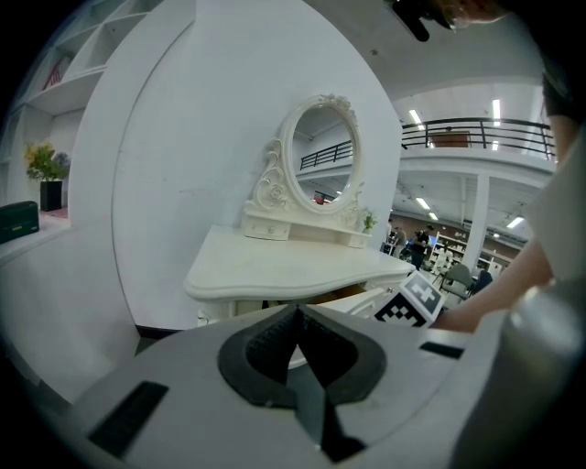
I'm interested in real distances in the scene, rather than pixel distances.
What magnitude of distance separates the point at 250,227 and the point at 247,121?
0.479 metres

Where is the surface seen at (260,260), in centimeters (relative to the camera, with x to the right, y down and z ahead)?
(-7.8, 6.2, 32.3)

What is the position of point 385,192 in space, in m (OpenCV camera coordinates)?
(0.780, -0.356, 1.012)

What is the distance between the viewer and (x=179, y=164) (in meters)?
0.427

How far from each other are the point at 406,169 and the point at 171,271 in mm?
3950

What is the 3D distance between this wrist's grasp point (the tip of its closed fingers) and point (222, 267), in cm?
19.8

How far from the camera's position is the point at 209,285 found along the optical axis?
185 millimetres

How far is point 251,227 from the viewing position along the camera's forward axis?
1.578 feet

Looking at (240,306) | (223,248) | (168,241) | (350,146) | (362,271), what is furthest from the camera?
(350,146)

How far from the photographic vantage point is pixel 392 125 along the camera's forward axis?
908 mm

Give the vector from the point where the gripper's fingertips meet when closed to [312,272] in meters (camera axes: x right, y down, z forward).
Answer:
(0.040, 0.037, 0.212)

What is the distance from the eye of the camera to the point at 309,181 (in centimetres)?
69.9

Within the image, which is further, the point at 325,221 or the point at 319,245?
the point at 325,221

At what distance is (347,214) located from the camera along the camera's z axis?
0.815 m

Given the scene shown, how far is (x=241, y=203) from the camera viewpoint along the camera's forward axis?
1.909 ft

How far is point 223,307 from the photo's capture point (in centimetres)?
21.9

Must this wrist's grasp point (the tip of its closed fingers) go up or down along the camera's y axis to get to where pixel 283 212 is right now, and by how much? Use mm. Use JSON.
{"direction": "up", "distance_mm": 155}

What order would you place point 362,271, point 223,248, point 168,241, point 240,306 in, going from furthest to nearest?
point 168,241 → point 362,271 → point 223,248 → point 240,306

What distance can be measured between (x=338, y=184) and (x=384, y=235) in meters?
0.754

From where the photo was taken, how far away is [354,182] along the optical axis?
0.779 meters

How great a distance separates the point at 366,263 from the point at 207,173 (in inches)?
29.27

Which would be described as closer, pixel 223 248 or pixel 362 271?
pixel 223 248

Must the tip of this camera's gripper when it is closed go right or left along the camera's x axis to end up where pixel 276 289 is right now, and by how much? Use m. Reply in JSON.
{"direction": "left", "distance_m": 0.037}

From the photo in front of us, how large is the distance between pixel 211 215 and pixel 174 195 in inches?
7.14

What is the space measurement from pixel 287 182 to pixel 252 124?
1.035 ft

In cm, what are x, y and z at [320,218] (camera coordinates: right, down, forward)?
(14.7, -8.9, 73.3)
